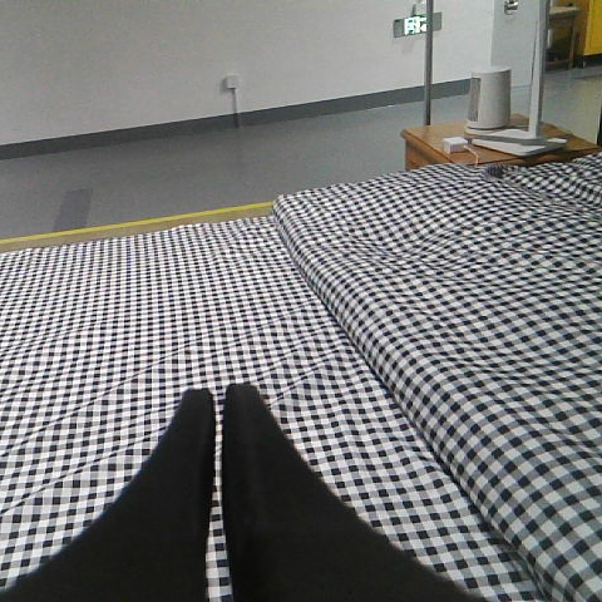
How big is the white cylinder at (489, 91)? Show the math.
Physical span: about 18.3 cm
Opposite edges: (488, 130), (490, 67)
Apparent span = sqrt((490 - 488)^2 + (130 - 67)^2) = 63 px
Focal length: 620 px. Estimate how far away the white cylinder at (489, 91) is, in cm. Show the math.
Depth = focal length * physical span / apparent span = 620 * 18.3 / 63 = 180.1 cm
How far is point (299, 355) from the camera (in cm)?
95.3
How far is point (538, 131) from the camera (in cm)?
178.0
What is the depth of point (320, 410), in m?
0.830
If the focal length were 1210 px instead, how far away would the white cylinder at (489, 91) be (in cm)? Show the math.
Depth = focal length * physical span / apparent span = 1210 * 18.3 / 63 = 351.5 cm
